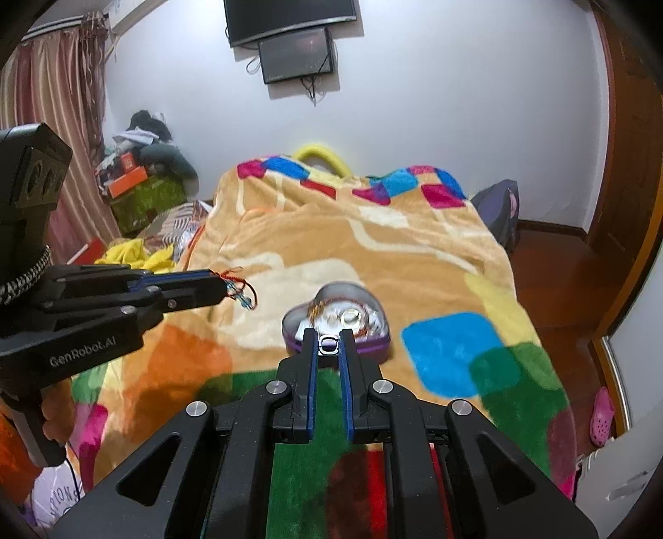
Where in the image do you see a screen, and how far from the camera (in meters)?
(296, 54), 0.969 meters

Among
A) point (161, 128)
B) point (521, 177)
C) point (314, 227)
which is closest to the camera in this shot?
point (314, 227)

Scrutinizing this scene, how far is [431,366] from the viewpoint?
8.02 inches

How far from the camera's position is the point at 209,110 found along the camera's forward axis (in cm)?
129.4

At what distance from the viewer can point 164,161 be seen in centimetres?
135.7

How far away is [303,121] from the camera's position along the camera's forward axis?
4.216 feet

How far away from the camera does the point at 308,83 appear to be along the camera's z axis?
3.692 ft

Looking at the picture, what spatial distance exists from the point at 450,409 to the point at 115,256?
835 millimetres

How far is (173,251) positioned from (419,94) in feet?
4.514

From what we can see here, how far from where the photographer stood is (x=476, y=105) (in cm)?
99.3

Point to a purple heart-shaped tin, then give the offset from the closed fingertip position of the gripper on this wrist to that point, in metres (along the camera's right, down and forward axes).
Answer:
(375, 346), offset (0.045, 0.026, 0.081)

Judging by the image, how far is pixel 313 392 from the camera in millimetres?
77

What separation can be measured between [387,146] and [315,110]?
1.496 ft

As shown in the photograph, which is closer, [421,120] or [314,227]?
[314,227]

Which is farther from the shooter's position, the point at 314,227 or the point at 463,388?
the point at 314,227

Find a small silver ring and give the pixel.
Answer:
(330, 343)

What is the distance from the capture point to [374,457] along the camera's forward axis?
0.479 ft

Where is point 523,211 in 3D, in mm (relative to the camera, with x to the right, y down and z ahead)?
(1358, -422, 1298)

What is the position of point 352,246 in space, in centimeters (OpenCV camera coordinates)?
(4.4, -3.9, 36.4)

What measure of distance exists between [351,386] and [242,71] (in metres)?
1.682
